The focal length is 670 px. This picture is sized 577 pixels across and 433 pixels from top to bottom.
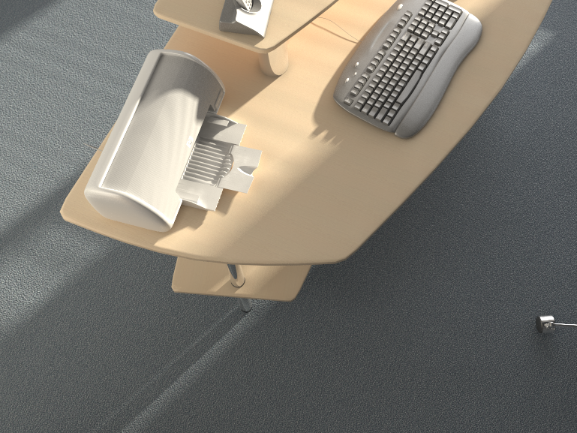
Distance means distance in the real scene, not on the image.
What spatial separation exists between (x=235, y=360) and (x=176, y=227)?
29.7 inches

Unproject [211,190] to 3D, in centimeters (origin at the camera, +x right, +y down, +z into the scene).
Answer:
(-19, -7, 167)

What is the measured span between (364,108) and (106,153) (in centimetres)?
66

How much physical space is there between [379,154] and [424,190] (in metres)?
0.81

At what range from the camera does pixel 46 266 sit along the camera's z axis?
7.90 ft

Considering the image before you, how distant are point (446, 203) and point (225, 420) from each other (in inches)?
43.2

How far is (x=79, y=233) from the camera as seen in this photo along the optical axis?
2.46 m

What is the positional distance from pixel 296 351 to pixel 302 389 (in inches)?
5.0

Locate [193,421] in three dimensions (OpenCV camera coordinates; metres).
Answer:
(-0.30, 0.66, 2.17)

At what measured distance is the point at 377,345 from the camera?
7.37 ft

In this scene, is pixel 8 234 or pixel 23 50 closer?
pixel 8 234

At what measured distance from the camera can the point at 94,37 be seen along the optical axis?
283 centimetres

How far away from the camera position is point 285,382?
221cm

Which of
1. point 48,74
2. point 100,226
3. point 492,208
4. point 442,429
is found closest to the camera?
point 100,226

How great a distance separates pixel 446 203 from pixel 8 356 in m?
1.63

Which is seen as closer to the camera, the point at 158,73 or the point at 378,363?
the point at 158,73

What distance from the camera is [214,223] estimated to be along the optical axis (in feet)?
5.41

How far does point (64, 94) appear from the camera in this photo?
2715 millimetres

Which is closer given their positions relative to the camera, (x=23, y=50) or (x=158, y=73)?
(x=158, y=73)

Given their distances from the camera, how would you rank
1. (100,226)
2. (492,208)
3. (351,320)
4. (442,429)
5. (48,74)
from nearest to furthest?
1. (100,226)
2. (442,429)
3. (351,320)
4. (492,208)
5. (48,74)

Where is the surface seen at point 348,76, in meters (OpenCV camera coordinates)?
(0.16, -0.38, 1.79)

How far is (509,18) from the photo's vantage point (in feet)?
6.17

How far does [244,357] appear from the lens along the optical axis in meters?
2.24
